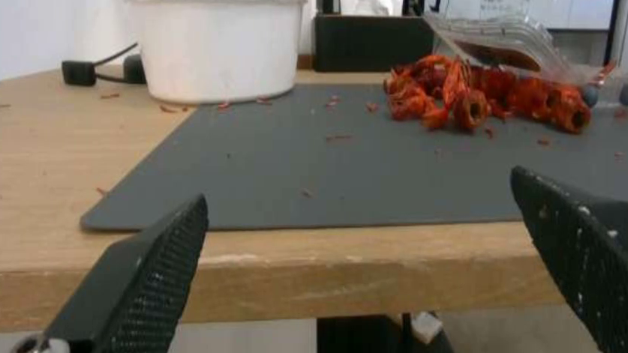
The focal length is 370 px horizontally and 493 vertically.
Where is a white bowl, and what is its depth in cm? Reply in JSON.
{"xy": [220, 46], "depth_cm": 38.7}
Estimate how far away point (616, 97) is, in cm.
40.1
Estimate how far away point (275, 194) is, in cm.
20.8
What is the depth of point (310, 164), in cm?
25.2
